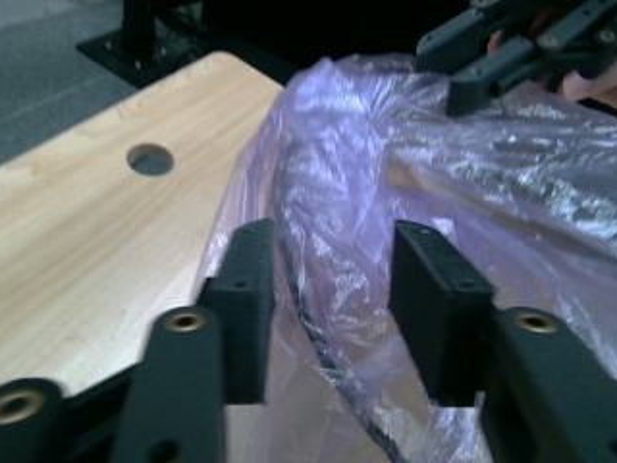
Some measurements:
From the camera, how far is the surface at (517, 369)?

0.061 m

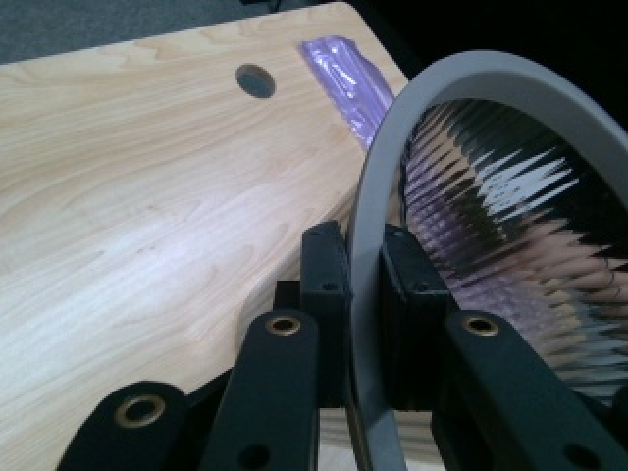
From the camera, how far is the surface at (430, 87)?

0.134 m

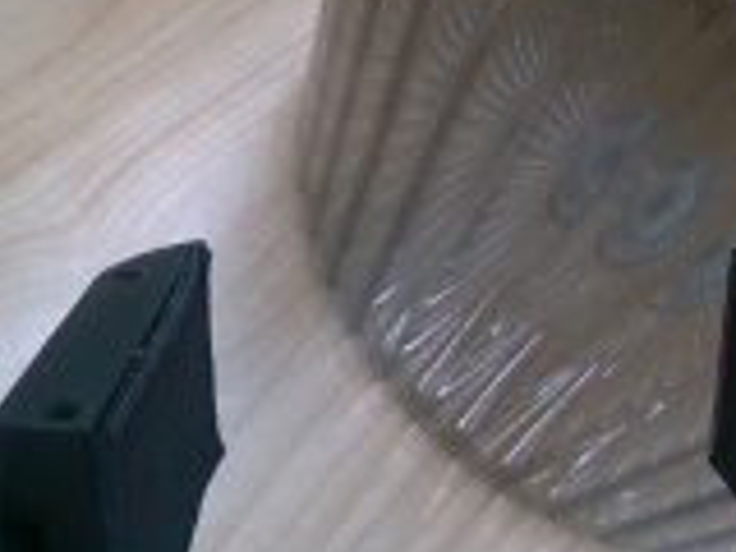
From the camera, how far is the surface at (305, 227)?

0.212 m

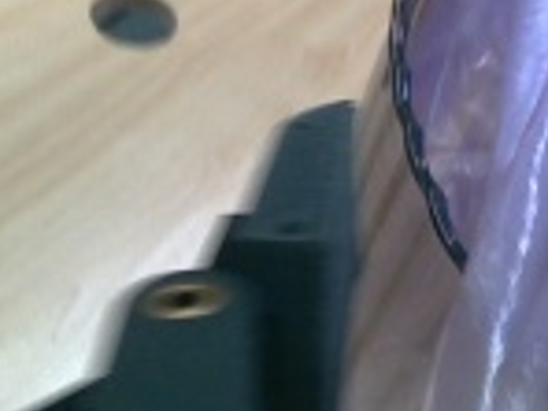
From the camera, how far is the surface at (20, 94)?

0.436 m

